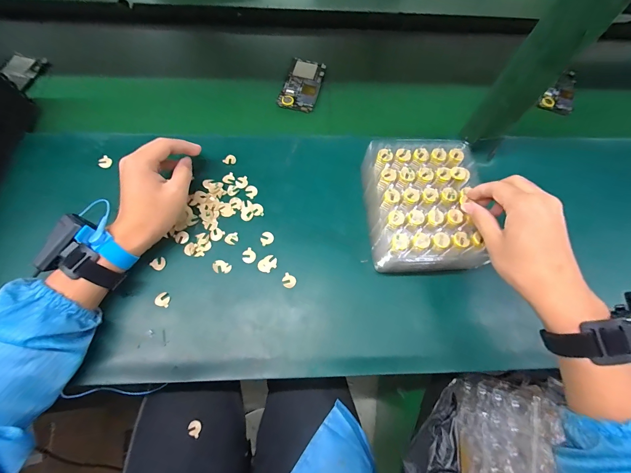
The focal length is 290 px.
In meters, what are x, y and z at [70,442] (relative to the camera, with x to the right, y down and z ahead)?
(-0.571, 0.479, 0.683)

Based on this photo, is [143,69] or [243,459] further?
[143,69]

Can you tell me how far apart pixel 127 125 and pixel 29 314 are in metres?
0.404

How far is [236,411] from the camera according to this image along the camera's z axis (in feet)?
1.543

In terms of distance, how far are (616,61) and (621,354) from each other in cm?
153.3

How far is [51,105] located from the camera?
0.512 m

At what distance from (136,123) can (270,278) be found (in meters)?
0.440

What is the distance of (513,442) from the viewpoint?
44.8 cm

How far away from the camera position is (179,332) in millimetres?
364

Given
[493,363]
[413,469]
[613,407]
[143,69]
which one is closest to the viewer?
[613,407]

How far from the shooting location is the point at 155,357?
1.153 ft

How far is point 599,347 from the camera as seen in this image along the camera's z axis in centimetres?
24.3

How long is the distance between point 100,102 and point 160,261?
1.239 ft

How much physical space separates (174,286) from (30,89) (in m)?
0.469

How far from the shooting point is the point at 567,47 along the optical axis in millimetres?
306

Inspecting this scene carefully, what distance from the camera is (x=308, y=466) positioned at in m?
0.444

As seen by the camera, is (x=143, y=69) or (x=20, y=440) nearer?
(x=20, y=440)

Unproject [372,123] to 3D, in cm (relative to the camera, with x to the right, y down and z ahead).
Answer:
(10.3, -20.4, 52.7)

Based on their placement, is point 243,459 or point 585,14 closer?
point 585,14

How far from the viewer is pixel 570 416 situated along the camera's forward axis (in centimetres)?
26.9

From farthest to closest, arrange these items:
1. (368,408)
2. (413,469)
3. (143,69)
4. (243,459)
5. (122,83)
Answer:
(368,408) → (143,69) → (122,83) → (243,459) → (413,469)

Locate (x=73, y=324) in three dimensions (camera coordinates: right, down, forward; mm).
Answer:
(-262, 95, 318)
